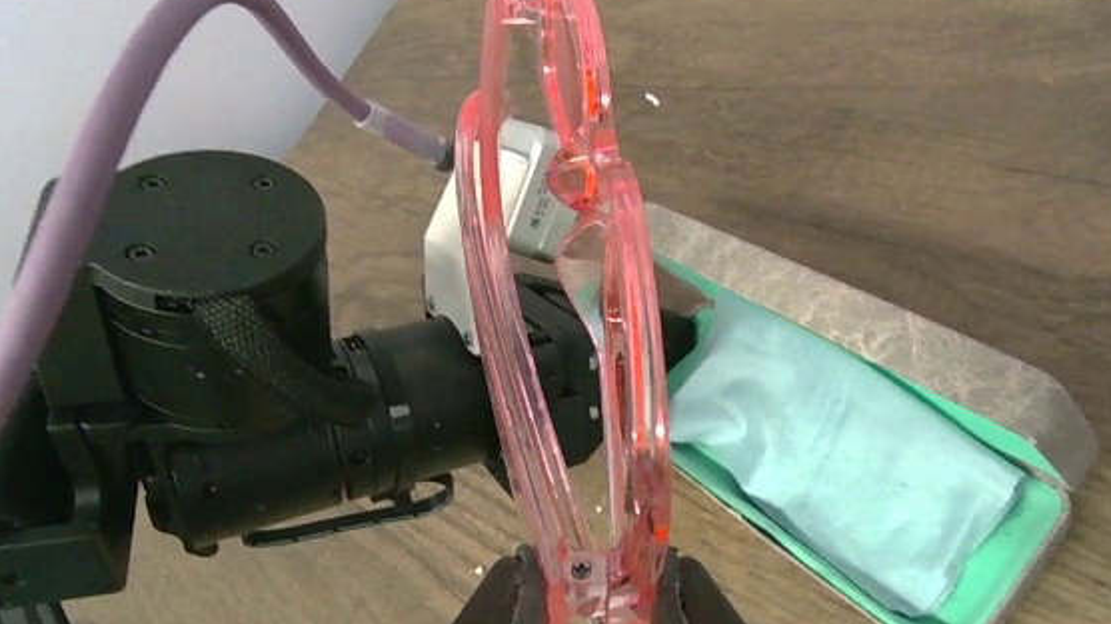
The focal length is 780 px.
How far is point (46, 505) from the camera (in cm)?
21.6
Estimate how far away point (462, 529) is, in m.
0.378
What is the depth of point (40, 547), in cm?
21.3
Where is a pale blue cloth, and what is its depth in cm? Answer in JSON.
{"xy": [850, 461], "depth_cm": 26.2}
